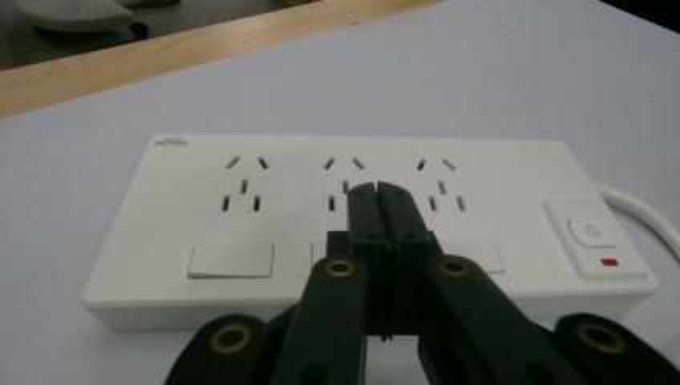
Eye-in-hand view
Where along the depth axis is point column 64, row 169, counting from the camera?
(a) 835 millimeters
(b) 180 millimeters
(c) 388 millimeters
b
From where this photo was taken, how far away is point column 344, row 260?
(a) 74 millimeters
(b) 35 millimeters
a
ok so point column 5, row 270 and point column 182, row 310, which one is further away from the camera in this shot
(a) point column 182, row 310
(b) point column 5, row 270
b
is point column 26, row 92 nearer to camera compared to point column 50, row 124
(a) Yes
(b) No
b
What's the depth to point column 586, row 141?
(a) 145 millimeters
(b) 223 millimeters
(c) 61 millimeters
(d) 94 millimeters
b
